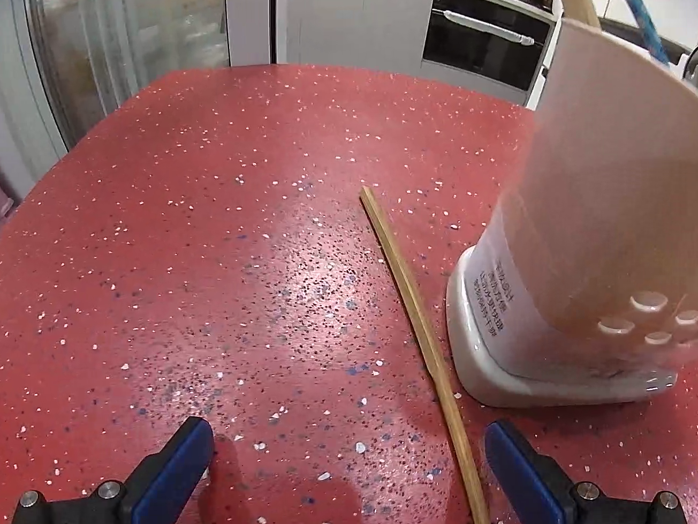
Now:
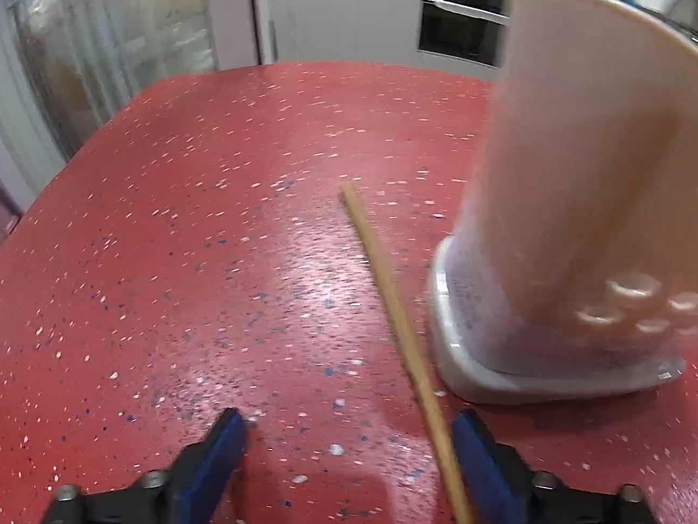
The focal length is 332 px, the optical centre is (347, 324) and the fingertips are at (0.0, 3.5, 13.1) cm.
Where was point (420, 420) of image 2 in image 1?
[439, 420]
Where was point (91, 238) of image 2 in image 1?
[101, 223]
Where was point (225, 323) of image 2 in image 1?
[246, 318]
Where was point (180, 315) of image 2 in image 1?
[198, 307]
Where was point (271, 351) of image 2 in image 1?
[294, 348]
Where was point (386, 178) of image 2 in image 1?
[404, 186]
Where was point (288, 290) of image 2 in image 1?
[311, 289]
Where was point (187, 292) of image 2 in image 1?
[206, 285]
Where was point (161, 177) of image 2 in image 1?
[175, 167]
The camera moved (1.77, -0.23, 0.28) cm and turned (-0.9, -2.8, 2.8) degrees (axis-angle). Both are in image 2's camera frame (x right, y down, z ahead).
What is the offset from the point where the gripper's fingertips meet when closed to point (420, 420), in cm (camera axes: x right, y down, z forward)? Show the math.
Match in image 1: (439, 420)
Lens distortion: small
Corrected for the turn = (439, 420) rotated by (0.9, 2.8, -2.8) degrees = (461, 411)
Shift in x = 461 - 420 = 41 px
Pixels from centre = 461 - 347 = 114 px
Depth = (focal length × move right - pixels from centre × move ahead) / shift = (332 × 1.77 - 114 × 0.28) / 41 = (587.64 - 31.92) / 41 = 555.72 / 41 = 13.6 cm
Right of the camera ≈ 3.1 cm
Down from the camera ≈ 4.1 cm
Offset = (right, down, depth) - fingertips = (3.1, 4.1, 13.6) - (0.0, 3.5, 13.1) = (3.1, 0.6, 0.5) cm
Is that point where the fingertips would close? maybe
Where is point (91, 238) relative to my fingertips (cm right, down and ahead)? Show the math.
Match in image 1: (101, 223)
Lens distortion: too large to triangulate
Depth by eye ≈ 17.8 cm
Right of the camera ≈ -18.1 cm
Down from the camera ≈ -6.2 cm
Offset = (right, down, depth) - fingertips = (-18.1, -6.2, 17.8) - (0.0, 3.5, 13.1) = (-18.1, -9.7, 4.7) cm
Is that point where the fingertips would close? no
